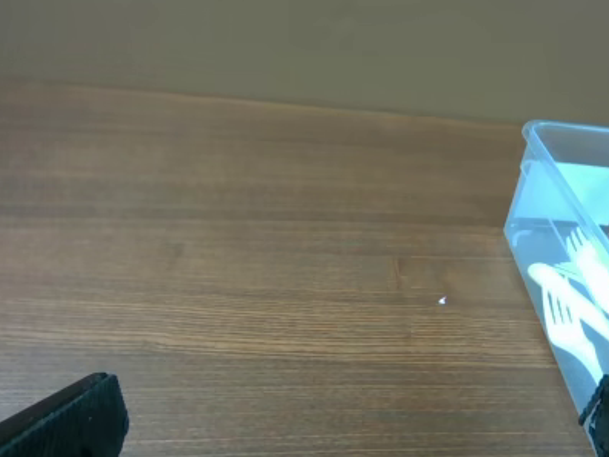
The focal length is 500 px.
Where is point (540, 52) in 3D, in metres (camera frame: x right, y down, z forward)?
(0.280, -0.209, 0.559)

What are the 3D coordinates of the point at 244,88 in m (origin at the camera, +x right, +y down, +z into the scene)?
(-0.070, -0.168, 0.606)

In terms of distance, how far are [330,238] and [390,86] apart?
0.910ft

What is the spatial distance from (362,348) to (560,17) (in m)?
0.46

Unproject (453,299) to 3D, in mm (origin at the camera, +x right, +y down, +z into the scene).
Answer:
(108, 52, 351)

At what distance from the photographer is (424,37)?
1.821ft

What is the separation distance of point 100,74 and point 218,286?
0.38m

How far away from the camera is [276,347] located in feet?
1.02

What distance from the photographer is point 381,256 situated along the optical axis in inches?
15.17

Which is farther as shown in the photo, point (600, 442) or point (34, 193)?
point (34, 193)

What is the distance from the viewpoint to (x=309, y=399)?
0.929 feet

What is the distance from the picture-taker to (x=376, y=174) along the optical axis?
48.8 cm

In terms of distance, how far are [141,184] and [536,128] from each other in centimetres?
33.3

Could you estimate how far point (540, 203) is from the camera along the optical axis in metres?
0.36

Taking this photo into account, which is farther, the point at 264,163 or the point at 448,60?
the point at 448,60

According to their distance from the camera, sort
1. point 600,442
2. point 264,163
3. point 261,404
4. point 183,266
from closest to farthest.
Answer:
point 600,442, point 261,404, point 183,266, point 264,163

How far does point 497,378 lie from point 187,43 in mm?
480

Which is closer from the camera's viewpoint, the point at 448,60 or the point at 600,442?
the point at 600,442

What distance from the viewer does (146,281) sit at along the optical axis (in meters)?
0.35

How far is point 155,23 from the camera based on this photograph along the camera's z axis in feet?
1.85

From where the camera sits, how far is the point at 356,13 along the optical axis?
0.54 metres

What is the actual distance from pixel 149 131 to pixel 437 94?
335 millimetres

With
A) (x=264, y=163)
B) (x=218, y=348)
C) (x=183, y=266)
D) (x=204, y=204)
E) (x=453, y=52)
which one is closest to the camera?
(x=218, y=348)
